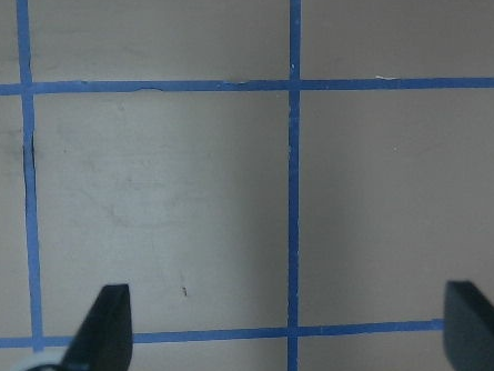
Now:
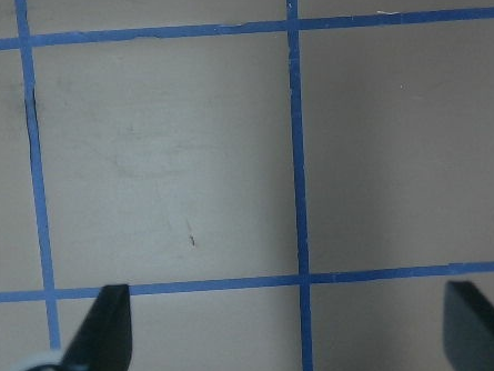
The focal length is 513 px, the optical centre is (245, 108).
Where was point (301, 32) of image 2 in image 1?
[302, 92]
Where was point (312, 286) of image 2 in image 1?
[300, 338]
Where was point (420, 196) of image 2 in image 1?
[407, 254]
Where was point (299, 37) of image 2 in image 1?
[300, 96]
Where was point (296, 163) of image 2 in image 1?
[291, 219]
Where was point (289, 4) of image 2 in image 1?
[292, 65]
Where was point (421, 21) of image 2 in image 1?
[416, 87]
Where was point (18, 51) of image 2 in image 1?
[19, 97]
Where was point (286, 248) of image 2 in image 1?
[277, 301]
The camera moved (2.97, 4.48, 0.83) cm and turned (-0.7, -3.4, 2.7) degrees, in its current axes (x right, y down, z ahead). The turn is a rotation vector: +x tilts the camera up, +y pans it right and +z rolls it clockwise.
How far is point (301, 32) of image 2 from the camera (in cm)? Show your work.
Match in image 1: (302, 92)
Lens distortion: small
Corrected for the turn = (302, 92) rotated by (0.7, 3.4, -2.7) degrees = (332, 82)
Disparity in y = 82 - 32 = 50 px
Pixels from centre = 82 - 108 = -26 px
Depth = (focal length × move down - pixels from centre × move ahead) / disparity = (513 × 4.48 - (-26) × 0.83) / 50 = (2298.24 - (-21.58)) / 50 = 2319.82 / 50 = 46.4 cm
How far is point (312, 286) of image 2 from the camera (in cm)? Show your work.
Match in image 1: (300, 338)
Lens distortion: small
Corrected for the turn = (300, 338) rotated by (0.7, 3.4, -2.7) degrees = (341, 329)
Disparity in y = 329 - 286 = 43 px
Pixels from centre = 329 - 108 = 221 px
Depth = (focal length × move down - pixels from centre × move ahead) / disparity = (513 × 4.48 - 221 × 0.83) / 43 = (2298.24 - 183.43) / 43 = 2114.81 / 43 = 49.2 cm
